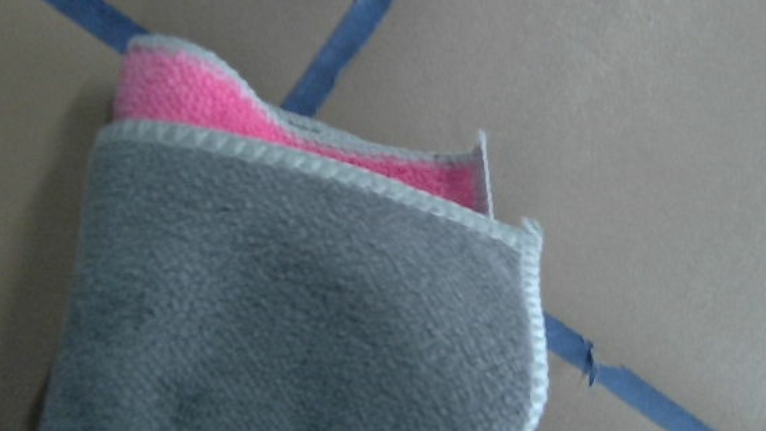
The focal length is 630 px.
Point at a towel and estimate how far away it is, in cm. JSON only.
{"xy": [343, 400], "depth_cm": 16.4}
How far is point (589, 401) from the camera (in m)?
0.216
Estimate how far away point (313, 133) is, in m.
0.193
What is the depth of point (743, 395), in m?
0.229
